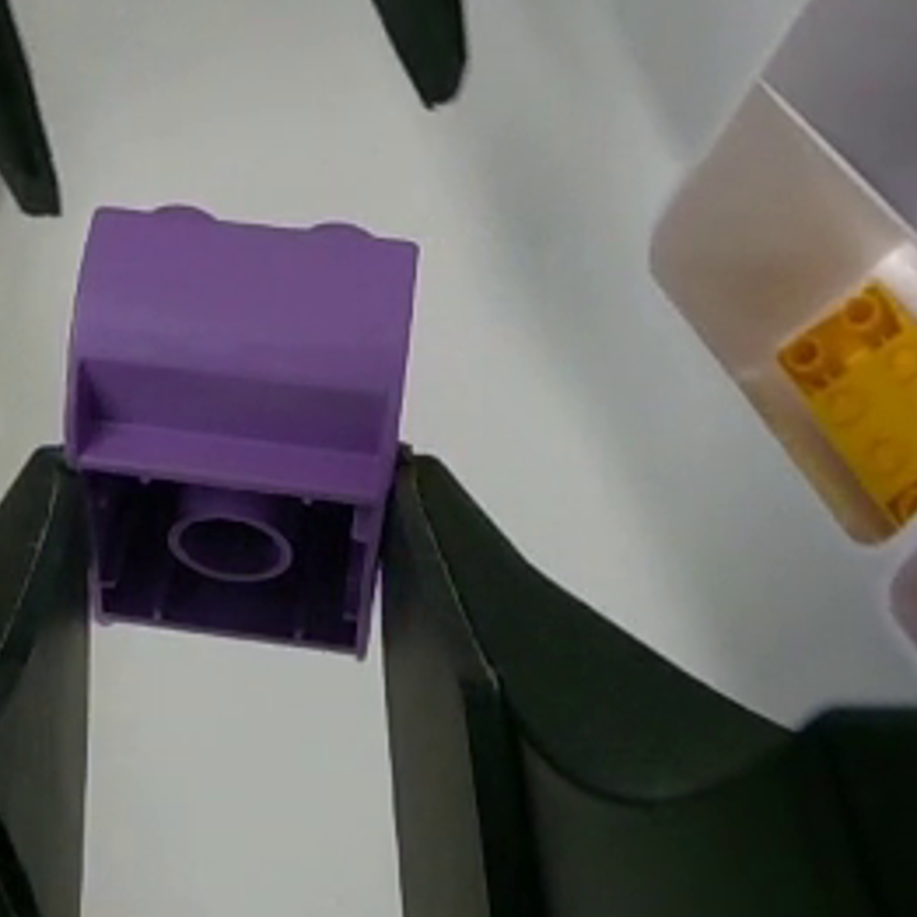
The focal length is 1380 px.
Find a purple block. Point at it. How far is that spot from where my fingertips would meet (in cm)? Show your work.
Where the fingertips would meet: pixel (244, 487), depth ≈ 14.9 cm
Purple block: pixel (239, 348), depth ≈ 12.6 cm
Forward = object depth - fingertip depth = 12.6 - 14.9 = -2.3 cm
Right of the fingertips ≈ 0.0 cm
Down from the fingertips ≈ -1.6 cm
Straight-line distance = √(forward² + right² + down²) = √((-2.3)² + 0.0² + (-1.6)²) = 2.8 cm
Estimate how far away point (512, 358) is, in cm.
41.8
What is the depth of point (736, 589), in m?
0.344
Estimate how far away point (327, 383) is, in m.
0.126
